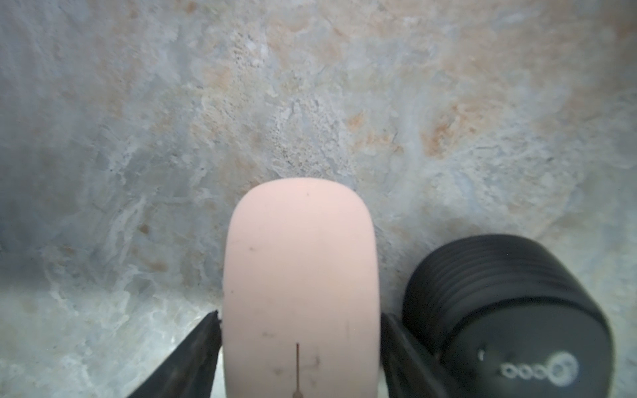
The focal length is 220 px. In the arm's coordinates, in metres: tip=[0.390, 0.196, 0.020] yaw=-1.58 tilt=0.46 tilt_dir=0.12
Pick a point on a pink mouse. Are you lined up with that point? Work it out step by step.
Pink mouse: pixel (300, 276)
Spot straight below the gripper: (305, 326)
Offset right in the image ≈ -0.001 m
Offset up in the image ≈ 0.026 m
Image right, in the arm's axes = (cos(yaw), sin(yaw)) = (cos(-1.58), sin(-1.58)) = (-0.009, -1.000)
Image up, in the arm's axes = (-sin(yaw), cos(yaw)) = (1.000, -0.009)
Move = offset right × image right + offset up × image up = -0.001 × (-0.009, -1.000) + 0.026 × (1.000, -0.009) = (0.026, 0.001) m
Target = tip + move = (0.390, 0.196) + (0.026, 0.001) = (0.416, 0.197) m
Length of the move = √(0.026² + 0.001²) = 0.026 m
Lined up (within 0.02 m)? 0.026 ≥ 0.02, so no
